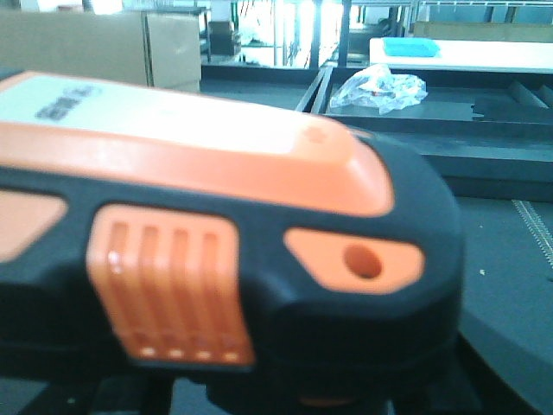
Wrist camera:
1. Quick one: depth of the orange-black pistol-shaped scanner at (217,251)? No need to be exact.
The depth is 6 centimetres.
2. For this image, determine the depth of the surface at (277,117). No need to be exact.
About 8 centimetres.
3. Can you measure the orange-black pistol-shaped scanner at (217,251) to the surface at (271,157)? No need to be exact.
My estimate is 2 centimetres.
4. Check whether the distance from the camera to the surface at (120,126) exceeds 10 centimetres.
no
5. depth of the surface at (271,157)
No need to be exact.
7 centimetres or so.
